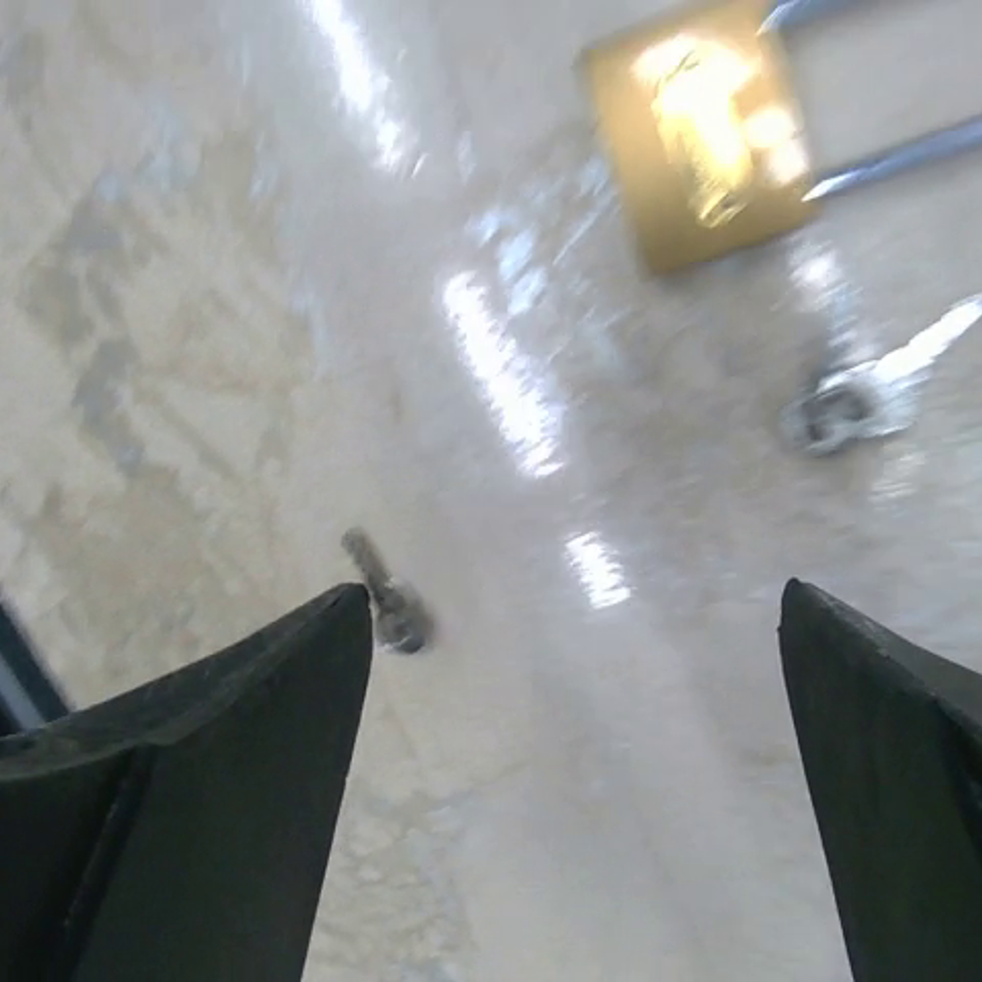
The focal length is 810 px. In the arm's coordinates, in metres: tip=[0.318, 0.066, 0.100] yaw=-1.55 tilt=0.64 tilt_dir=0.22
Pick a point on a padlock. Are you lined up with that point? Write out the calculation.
Padlock: at (698, 111)
Where the gripper would land if it went straight down: (623, 488)
Gap right in the image: about 0.019 m
Gap up in the image: about 0.098 m
Image right, in the arm's axes = (cos(yaw), sin(yaw)) = (cos(-1.55), sin(-1.55)) = (0.021, -1.000)
Image up, in the arm's axes = (-sin(yaw), cos(yaw)) = (1.000, 0.021)
Move = gap right * image right + gap up * image up = 0.019 * (0.021, -1.000) + 0.098 * (1.000, 0.021) = (0.098, -0.017) m
Goal = tip + move = (0.318, 0.066) + (0.098, -0.017) = (0.416, 0.049) m
Distance to move = sqrt(0.098^2 + (-0.017)^2) = 0.099 m
Lined up (within 0.02 m)? 0.099 >= 0.02, so no
